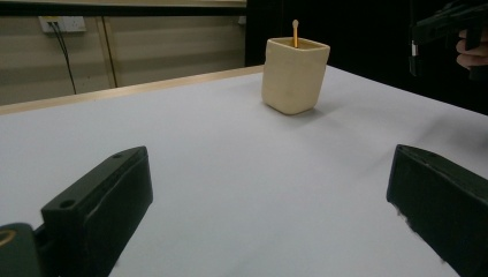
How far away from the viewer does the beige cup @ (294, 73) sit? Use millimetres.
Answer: 384 mm.
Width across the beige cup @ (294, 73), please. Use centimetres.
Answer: 10 cm.
